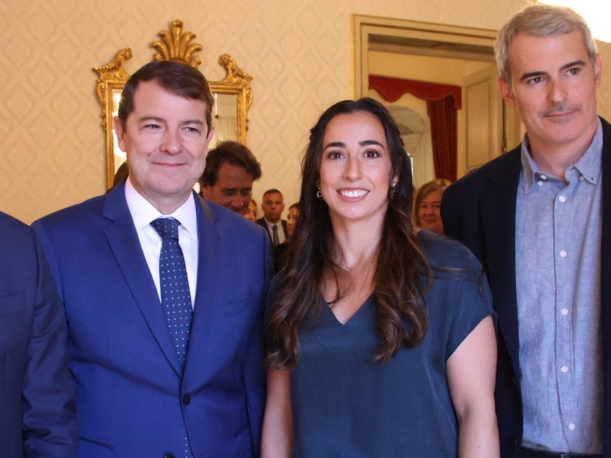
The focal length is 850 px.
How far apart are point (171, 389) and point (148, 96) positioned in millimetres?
727

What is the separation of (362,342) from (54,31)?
5.00m

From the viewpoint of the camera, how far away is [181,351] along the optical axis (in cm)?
203

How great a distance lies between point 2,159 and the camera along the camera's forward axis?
5.98 m

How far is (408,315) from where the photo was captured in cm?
180

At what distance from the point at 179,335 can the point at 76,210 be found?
410 millimetres

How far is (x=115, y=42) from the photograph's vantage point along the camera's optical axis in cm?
632

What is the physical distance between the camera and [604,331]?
6.17ft

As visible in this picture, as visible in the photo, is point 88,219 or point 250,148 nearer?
point 88,219

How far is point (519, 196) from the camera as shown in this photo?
6.97 ft

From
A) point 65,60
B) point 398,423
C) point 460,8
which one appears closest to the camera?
point 398,423

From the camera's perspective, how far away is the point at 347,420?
71.7 inches

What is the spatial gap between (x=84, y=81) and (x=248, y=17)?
1391 mm

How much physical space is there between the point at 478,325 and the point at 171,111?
2.96ft

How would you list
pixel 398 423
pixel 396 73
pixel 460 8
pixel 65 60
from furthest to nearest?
pixel 396 73 > pixel 460 8 > pixel 65 60 > pixel 398 423

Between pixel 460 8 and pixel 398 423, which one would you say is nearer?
pixel 398 423

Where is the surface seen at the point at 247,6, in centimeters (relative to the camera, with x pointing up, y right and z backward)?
(174, -46, -674)

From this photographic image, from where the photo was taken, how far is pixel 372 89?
411 inches

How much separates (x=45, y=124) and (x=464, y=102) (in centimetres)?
580

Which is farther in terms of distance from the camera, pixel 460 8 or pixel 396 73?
pixel 396 73

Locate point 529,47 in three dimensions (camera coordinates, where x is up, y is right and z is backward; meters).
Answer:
(0.43, 0.53, -2.05)

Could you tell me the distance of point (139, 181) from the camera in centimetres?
211

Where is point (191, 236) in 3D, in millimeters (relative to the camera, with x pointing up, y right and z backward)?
(-20, -293, -2171)
